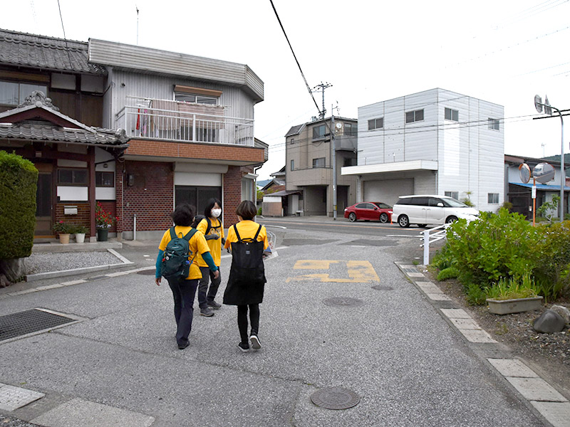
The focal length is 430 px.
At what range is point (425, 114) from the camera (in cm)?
3103

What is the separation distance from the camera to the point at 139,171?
15406mm

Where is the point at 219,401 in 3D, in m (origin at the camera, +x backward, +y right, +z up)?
(-3.55, -0.55, -1.55)

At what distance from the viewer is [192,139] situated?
15195 mm

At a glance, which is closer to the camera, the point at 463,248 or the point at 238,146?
the point at 463,248

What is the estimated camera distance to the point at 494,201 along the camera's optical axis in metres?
34.0

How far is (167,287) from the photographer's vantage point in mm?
8148

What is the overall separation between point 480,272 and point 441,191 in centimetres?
2478

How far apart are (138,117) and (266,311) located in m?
10.7

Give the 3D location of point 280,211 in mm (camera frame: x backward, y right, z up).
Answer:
(-43906, -474, 255)

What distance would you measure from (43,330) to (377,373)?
4.23 m

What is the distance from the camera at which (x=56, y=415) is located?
332 centimetres

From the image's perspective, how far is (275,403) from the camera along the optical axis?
3.50 m

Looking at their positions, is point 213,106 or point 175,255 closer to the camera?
point 175,255

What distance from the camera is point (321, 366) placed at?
14.0ft

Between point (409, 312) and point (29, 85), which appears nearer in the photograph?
point (409, 312)

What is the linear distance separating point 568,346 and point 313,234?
602 inches

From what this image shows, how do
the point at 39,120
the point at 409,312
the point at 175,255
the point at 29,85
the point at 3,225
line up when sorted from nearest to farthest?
the point at 175,255, the point at 409,312, the point at 3,225, the point at 39,120, the point at 29,85

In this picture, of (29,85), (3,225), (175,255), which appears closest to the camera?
(175,255)

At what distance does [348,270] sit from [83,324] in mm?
5989

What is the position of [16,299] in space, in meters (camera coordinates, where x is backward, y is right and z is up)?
(-7.26, -4.54, -1.45)

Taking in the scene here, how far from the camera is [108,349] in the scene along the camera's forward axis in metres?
4.82

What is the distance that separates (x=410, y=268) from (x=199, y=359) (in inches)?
266
